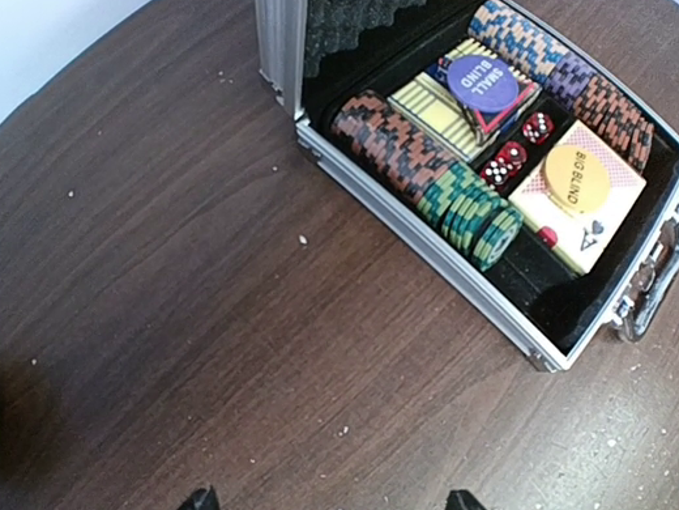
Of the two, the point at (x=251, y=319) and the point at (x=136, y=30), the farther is the point at (x=136, y=30).
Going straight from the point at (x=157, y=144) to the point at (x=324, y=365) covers 19.3 centimeters.
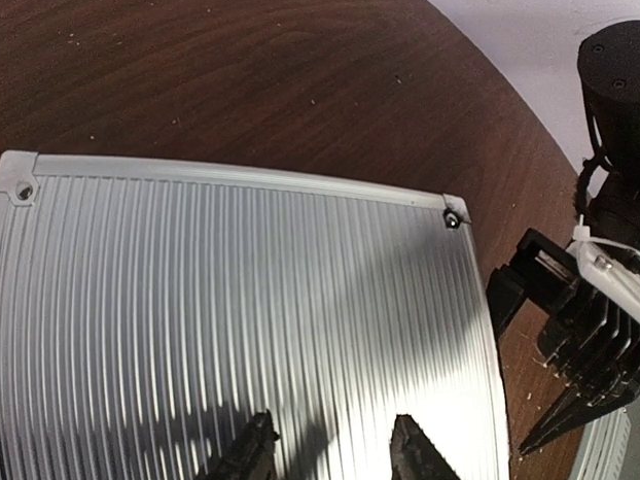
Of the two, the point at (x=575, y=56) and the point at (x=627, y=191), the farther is the point at (x=575, y=56).
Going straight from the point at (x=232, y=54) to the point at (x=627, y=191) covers 26.6 centimeters.
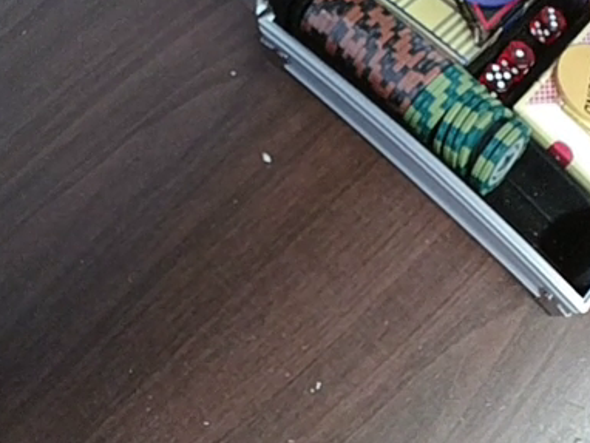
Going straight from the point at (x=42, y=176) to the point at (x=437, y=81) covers 21.0 centimeters.
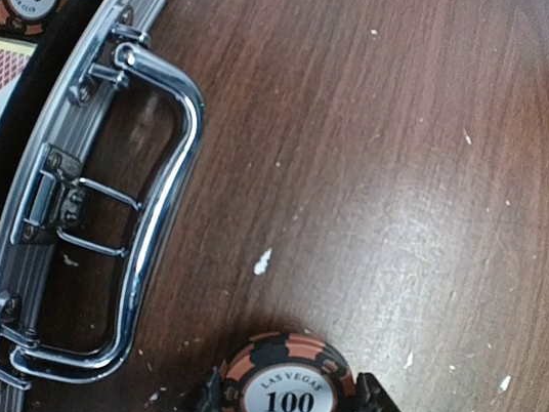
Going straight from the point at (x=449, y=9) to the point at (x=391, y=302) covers 13.6 centimeters.
